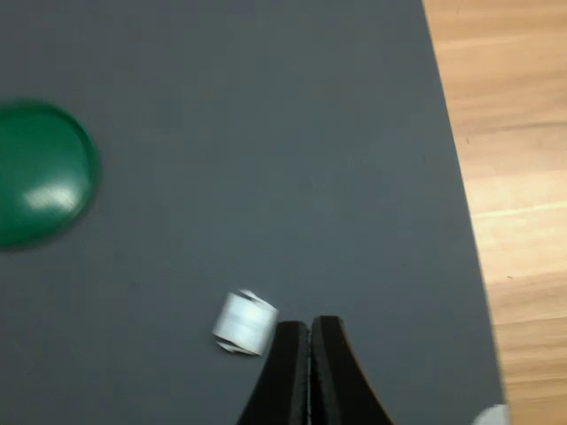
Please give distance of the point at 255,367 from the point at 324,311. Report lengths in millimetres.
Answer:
90 millimetres.
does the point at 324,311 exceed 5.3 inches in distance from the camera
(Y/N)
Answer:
Y.
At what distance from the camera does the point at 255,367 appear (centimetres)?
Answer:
19.7 centimetres.
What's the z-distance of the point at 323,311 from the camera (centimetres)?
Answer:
21.7 centimetres.
